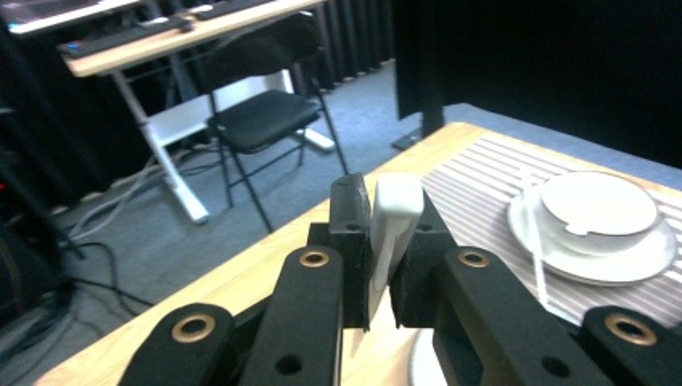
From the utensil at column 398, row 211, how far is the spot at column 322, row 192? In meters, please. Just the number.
1.534
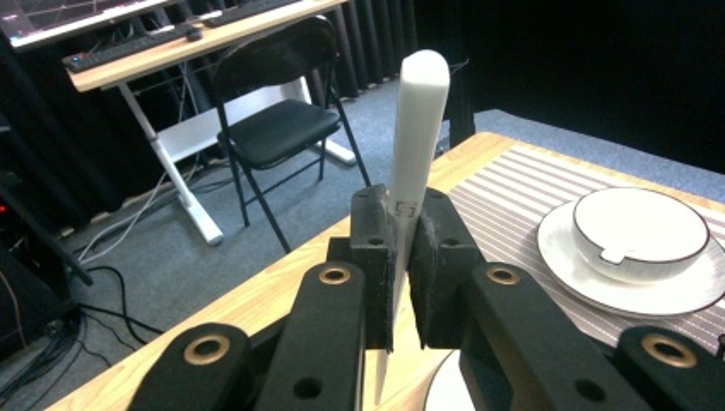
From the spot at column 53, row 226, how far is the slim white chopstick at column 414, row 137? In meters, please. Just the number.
2.252
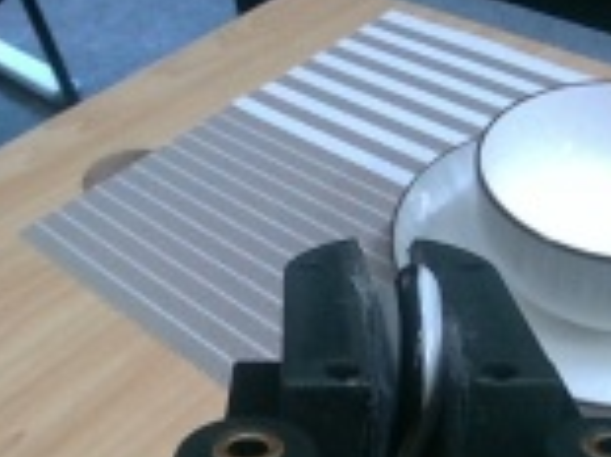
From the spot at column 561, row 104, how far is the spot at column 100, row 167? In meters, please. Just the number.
0.250
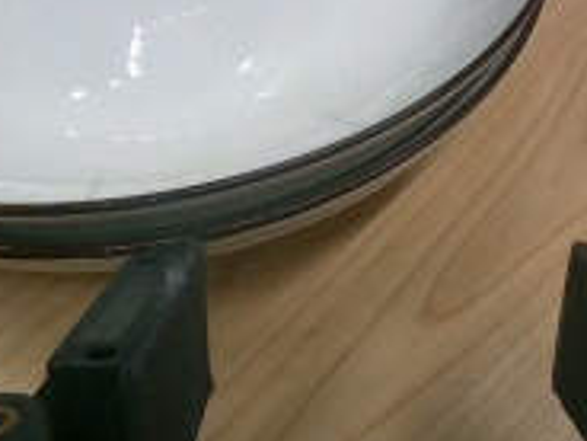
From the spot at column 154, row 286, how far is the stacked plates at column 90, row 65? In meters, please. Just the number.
0.091
